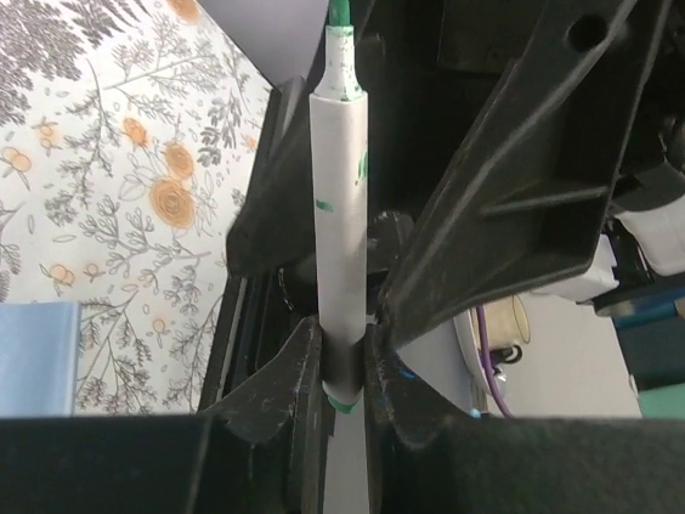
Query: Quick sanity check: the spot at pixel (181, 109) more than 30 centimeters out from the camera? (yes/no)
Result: yes
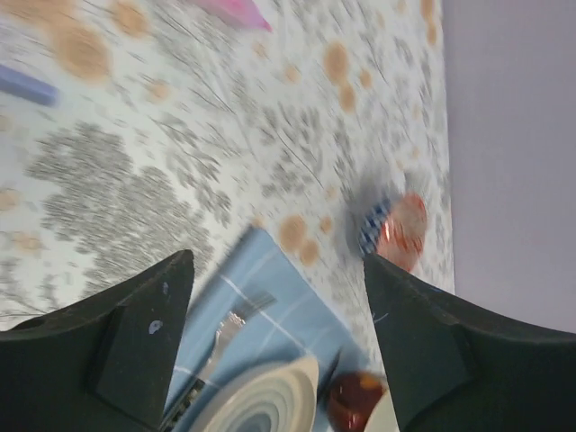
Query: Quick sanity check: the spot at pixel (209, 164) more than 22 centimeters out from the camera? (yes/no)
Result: yes
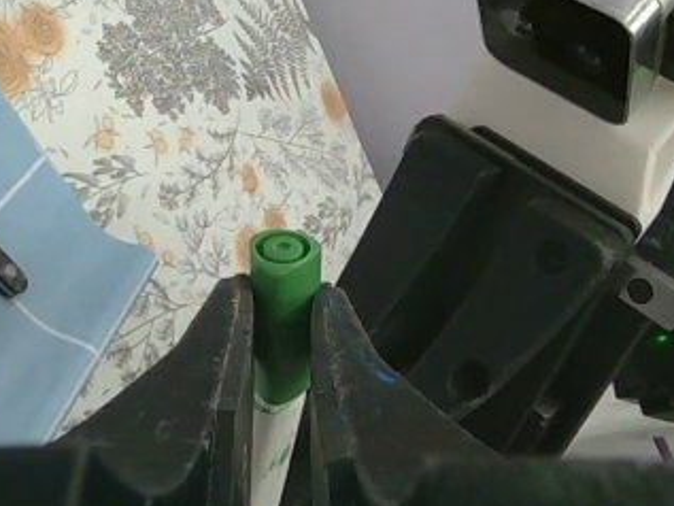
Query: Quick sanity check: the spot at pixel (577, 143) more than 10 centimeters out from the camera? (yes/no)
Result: yes
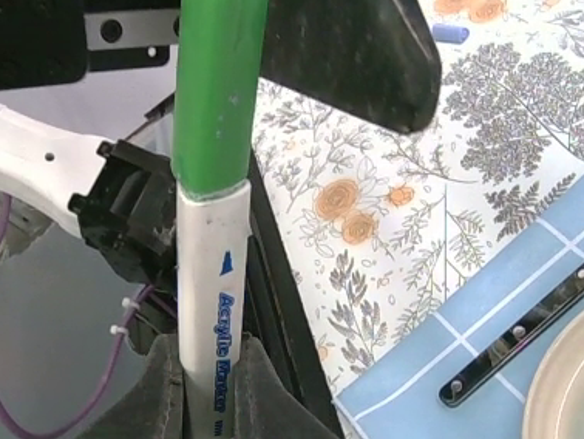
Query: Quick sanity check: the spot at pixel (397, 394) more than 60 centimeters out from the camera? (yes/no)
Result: no
